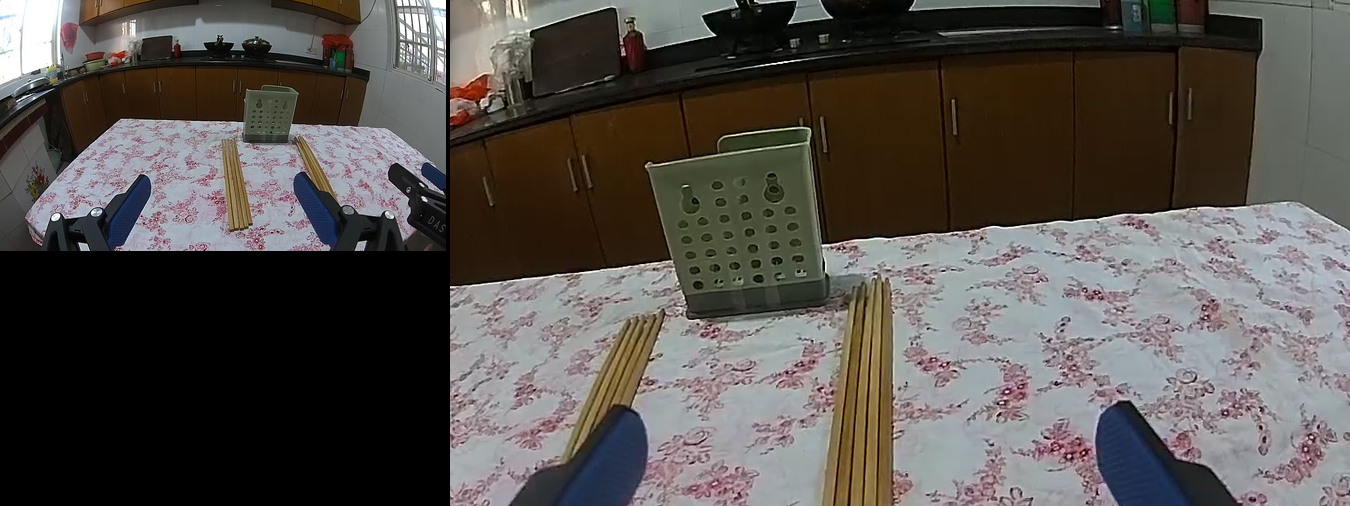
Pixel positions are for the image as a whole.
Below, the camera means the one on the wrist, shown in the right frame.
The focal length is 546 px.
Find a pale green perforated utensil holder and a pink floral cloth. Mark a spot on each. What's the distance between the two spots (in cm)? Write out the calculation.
Pale green perforated utensil holder: pixel (744, 223), depth ≈ 42.4 cm
Pink floral cloth: pixel (1188, 347), depth ≈ 34.5 cm
Difference across the image ≈ 34.3 cm
Depth difference = 42.4 − 34.5 = 7.9 cm
Total distance = √(difference across the image² + depth difference²) = √(34.3² + 7.9²) = 35.2 cm
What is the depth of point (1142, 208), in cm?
166.5
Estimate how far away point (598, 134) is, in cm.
147.1
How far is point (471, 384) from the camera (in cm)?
37.3
